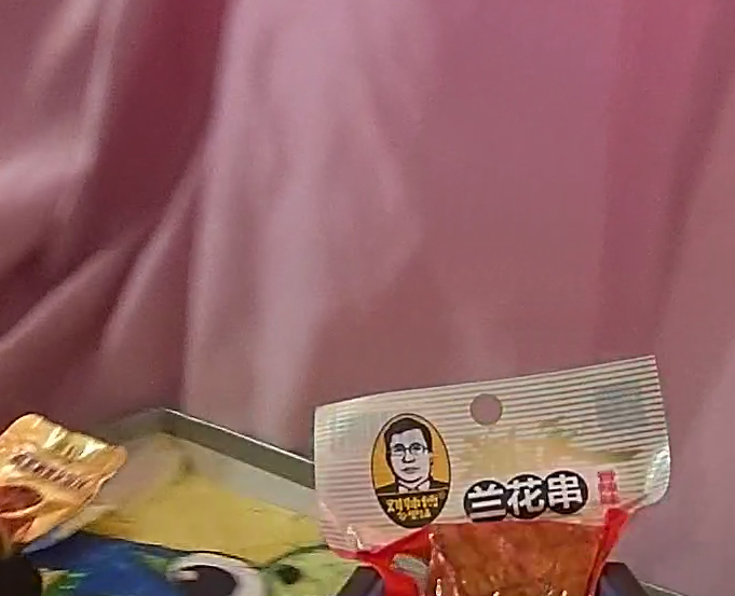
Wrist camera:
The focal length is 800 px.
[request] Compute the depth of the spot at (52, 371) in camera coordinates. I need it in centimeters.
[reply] About 40.6 cm.
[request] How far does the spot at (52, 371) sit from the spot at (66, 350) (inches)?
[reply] About 0.5 in.
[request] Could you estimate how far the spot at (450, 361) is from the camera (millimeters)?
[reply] About 353 mm.
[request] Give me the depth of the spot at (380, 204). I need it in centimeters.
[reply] About 33.4 cm.
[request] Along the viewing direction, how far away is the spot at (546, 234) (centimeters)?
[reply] About 32.2 cm.
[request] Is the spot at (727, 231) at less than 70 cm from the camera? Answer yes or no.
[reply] Yes.
